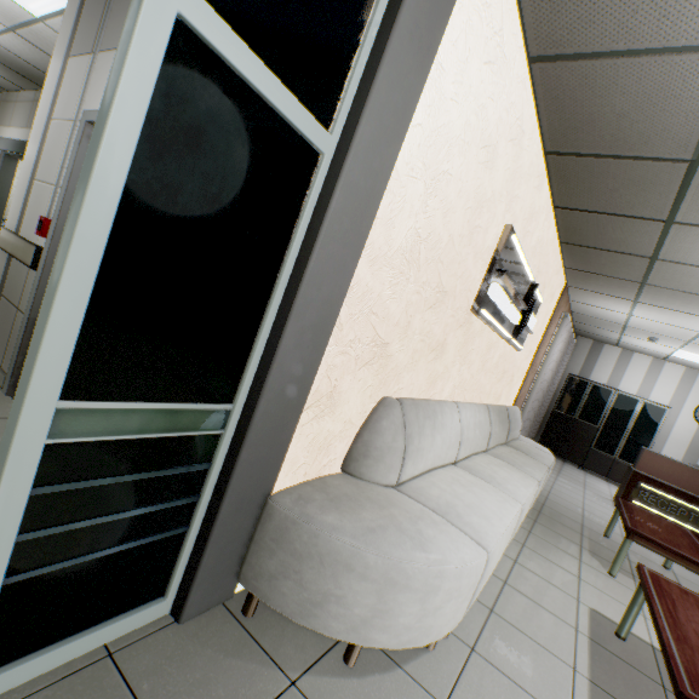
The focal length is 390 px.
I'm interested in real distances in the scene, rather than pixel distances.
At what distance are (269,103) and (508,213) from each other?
2.46 meters

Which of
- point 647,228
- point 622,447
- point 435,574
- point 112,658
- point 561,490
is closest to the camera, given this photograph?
point 112,658

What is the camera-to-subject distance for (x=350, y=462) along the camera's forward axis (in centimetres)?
221

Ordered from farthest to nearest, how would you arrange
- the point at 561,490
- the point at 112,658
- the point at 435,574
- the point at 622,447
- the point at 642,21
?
the point at 622,447 → the point at 561,490 → the point at 642,21 → the point at 435,574 → the point at 112,658

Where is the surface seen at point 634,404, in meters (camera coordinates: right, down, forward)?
(6.90, 1.34, 9.55)

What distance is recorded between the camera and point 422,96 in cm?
173

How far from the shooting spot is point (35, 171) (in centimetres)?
316

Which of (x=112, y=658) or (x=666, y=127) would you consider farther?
(x=666, y=127)

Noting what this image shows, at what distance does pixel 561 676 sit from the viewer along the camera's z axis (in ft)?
7.13

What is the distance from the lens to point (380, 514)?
1815mm

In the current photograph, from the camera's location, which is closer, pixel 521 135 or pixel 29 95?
pixel 521 135

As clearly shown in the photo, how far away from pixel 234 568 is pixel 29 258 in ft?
9.08

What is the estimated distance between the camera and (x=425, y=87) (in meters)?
1.73

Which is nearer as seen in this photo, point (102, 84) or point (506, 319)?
point (102, 84)

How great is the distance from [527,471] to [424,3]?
410cm

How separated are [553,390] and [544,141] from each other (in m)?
8.34

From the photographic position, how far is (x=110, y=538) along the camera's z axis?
1.30 metres

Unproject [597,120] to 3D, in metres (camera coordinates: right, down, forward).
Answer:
(1.67, -1.54, 2.69)

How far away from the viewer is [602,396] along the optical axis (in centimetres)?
989

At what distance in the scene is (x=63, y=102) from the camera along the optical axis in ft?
10.00

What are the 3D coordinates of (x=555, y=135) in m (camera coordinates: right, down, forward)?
(1.54, -1.61, 2.99)

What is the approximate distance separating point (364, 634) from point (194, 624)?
726 mm

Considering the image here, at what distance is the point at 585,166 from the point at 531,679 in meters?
3.59
